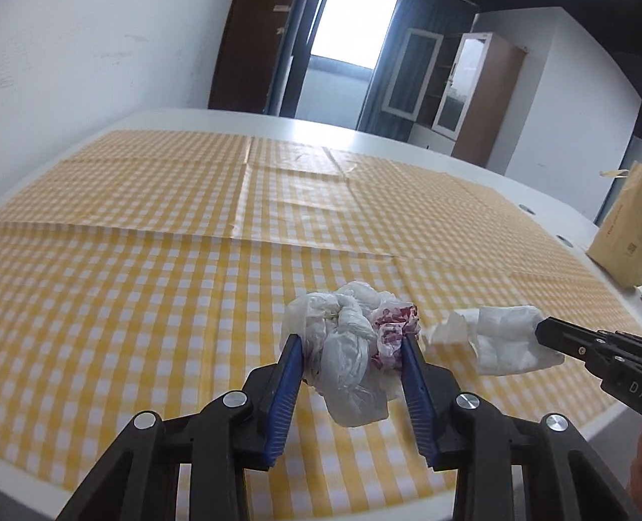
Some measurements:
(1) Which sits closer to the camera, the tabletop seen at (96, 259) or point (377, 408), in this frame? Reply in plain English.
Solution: Of the two, the tabletop seen at (96, 259) and point (377, 408), the one nearest the camera is point (377, 408).
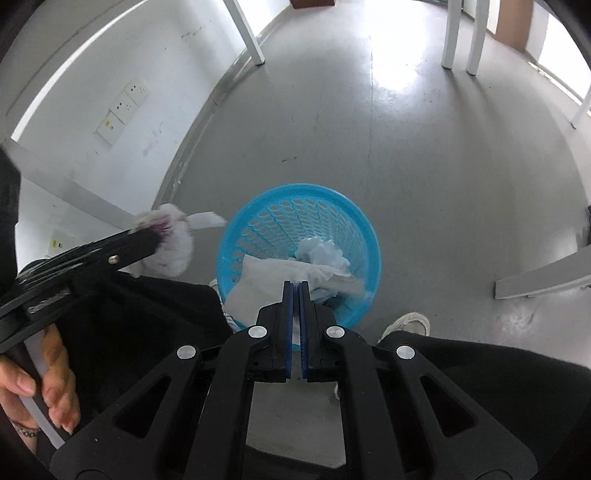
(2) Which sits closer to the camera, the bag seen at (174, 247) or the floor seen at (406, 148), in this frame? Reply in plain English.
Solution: Of the two, the bag seen at (174, 247) and the floor seen at (406, 148), the one nearest the camera is the bag.
